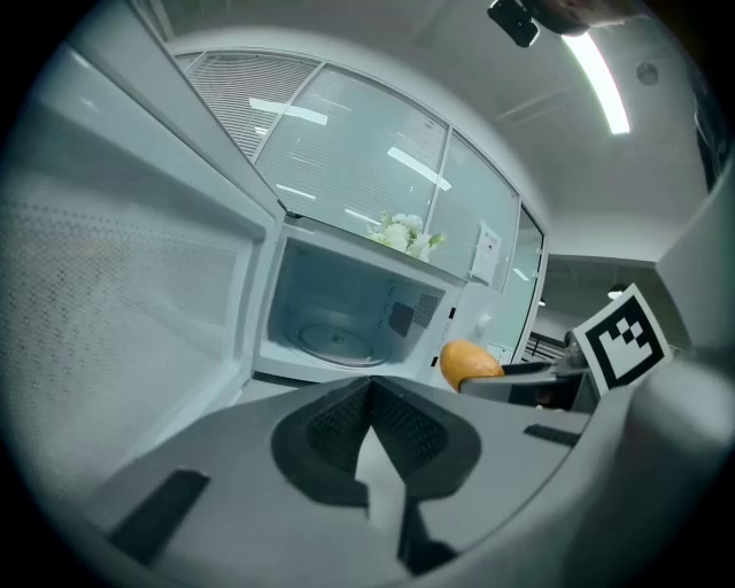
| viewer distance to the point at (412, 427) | 6.8 cm. |
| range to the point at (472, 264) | 125.3 cm. |
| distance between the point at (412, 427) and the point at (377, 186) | 107.9 cm. |
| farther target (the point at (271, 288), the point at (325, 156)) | The point at (325, 156). |
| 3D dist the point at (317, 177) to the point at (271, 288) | 85.2 cm. |
